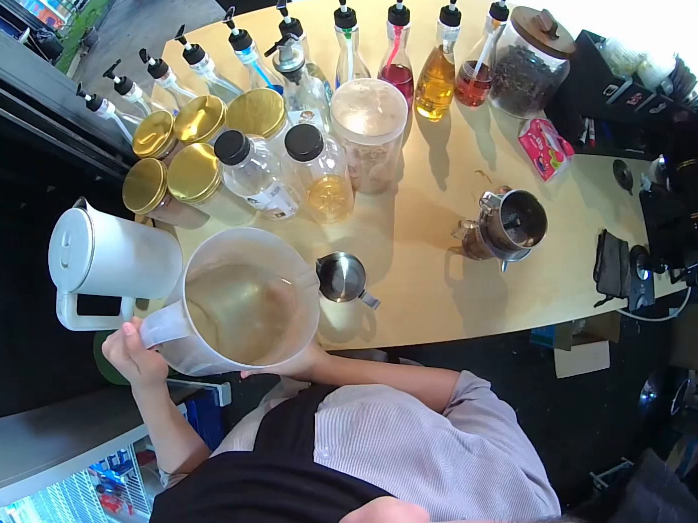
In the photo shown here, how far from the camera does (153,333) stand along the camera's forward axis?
235mm

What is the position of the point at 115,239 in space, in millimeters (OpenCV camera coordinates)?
(-344, -36, 357)

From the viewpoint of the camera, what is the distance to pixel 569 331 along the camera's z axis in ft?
3.502

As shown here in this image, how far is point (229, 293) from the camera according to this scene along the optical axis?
1.433 feet

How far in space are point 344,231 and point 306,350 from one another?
213 mm

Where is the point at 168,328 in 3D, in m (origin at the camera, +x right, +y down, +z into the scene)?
(-0.163, 0.061, 0.239)

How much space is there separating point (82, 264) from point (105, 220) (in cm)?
8.1

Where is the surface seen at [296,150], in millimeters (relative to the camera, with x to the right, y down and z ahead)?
(-54, -119, 309)

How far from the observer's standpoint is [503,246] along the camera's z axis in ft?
1.207

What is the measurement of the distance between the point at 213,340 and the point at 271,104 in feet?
1.223

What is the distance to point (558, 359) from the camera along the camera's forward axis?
3.615 ft

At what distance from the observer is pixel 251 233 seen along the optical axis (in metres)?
0.333

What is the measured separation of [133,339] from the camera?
0.770 ft

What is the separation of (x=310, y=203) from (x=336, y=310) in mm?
187

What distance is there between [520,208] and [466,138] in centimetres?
22.3

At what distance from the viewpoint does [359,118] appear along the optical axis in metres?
0.321

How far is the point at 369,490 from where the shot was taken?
18.7 cm

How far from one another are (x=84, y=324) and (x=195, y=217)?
0.910 feet
